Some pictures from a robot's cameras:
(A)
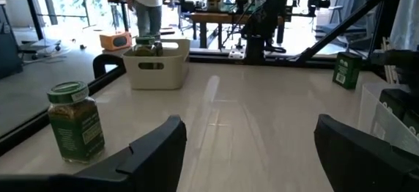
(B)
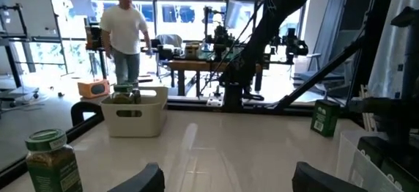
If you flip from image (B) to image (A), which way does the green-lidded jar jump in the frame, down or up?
up
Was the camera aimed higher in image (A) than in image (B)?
no
